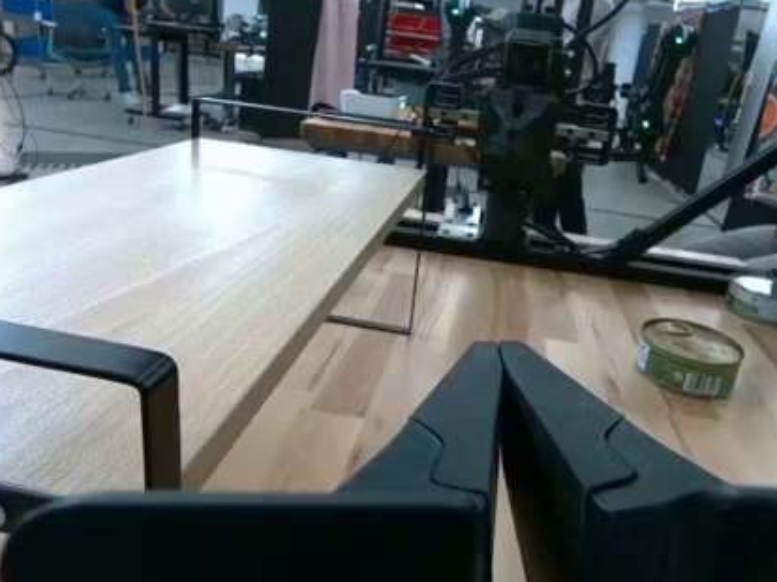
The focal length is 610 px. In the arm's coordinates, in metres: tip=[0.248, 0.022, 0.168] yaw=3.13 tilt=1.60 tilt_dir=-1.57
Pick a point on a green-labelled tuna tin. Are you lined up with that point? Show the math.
Green-labelled tuna tin: pixel (691, 355)
Where the gripper would land if it went straight down: (470, 579)
Error right in the picture ~ 0.205 m
Error up in the picture ~ 0.351 m
Picture right, in the arm's axes = (cos(yaw), sin(yaw)) = (cos(3.13), sin(3.13)) = (-1.000, 0.012)
Picture up, in the arm's axes = (-sin(yaw), cos(yaw)) = (-0.012, -1.000)
Move = error right * picture right + error up * picture up = 0.205 * (-1.000, 0.012) + 0.351 * (-0.012, -1.000) = (-0.209, -0.349) m
New position = tip + move = (0.248, 0.022) + (-0.209, -0.349) = (0.039, -0.327) m
Distance to move = sqrt((-0.209)**2 + (-0.349)**2) = 0.407 m
Lined up (within 0.02 m)? 0.407 >= 0.02, so no
